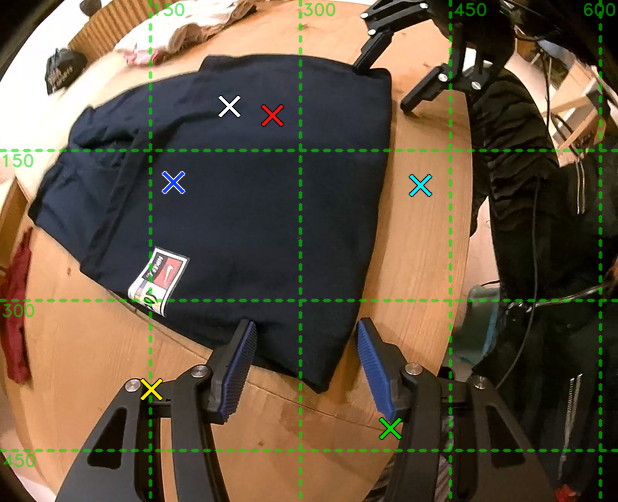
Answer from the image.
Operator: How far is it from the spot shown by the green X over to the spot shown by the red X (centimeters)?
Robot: 21.1
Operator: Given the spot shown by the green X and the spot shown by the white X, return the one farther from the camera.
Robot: spot shown by the white X
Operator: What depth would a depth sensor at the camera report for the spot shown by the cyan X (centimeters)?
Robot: 13.2
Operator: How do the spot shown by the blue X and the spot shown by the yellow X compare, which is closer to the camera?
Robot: spot shown by the yellow X
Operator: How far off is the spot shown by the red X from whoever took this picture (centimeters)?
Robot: 14.3
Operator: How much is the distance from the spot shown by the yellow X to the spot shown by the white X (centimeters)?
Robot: 18.8
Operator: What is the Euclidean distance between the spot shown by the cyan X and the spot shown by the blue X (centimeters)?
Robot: 16.1
